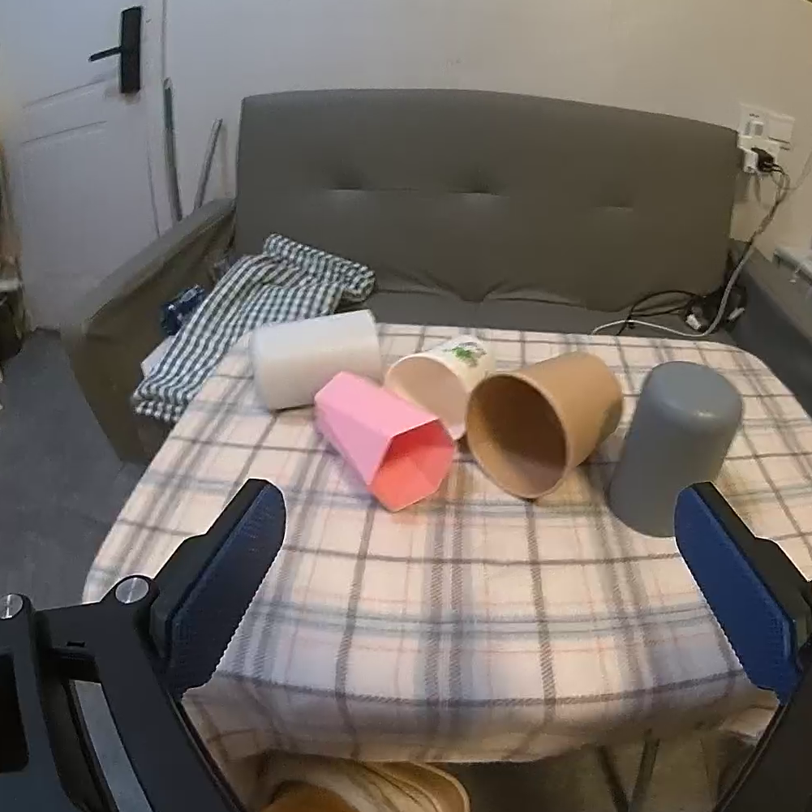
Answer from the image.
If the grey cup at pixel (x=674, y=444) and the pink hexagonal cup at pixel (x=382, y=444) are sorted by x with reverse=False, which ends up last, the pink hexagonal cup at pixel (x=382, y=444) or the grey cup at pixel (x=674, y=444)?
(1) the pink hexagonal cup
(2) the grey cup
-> (2) the grey cup
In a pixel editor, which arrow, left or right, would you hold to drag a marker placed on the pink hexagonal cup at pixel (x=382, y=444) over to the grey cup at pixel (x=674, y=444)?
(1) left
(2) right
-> (2) right
